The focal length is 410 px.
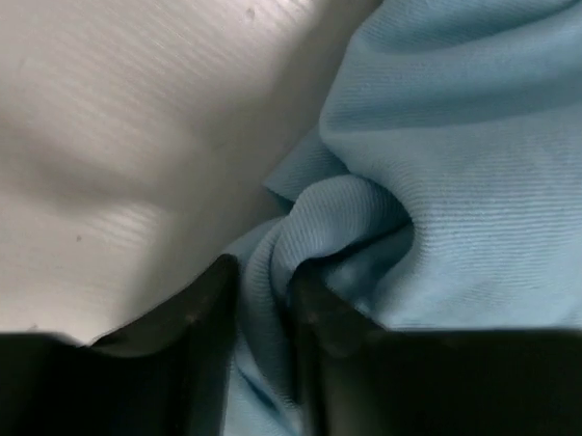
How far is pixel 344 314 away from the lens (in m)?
0.09

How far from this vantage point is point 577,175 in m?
0.11

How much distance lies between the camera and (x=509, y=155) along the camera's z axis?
0.361 ft

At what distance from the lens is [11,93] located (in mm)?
105

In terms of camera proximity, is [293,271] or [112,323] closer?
[293,271]

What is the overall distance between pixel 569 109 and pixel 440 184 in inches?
1.99

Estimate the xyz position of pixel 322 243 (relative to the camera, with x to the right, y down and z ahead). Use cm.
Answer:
(0.9, 0.7, 11.5)

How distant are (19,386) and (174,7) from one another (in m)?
0.11

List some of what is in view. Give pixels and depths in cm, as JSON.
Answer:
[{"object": "trousers", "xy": [360, 201], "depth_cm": 11.7}]

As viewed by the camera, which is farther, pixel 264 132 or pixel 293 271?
pixel 264 132

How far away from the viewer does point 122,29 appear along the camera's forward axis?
0.359ft

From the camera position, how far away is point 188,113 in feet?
0.43

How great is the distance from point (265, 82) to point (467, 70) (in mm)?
64

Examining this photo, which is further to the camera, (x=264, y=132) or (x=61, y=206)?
(x=264, y=132)

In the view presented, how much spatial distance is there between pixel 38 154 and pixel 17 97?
0.02 m

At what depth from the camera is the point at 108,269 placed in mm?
151

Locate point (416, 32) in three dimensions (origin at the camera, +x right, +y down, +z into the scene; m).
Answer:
(0.038, -0.056, 0.124)

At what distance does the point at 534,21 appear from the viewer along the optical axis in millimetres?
126
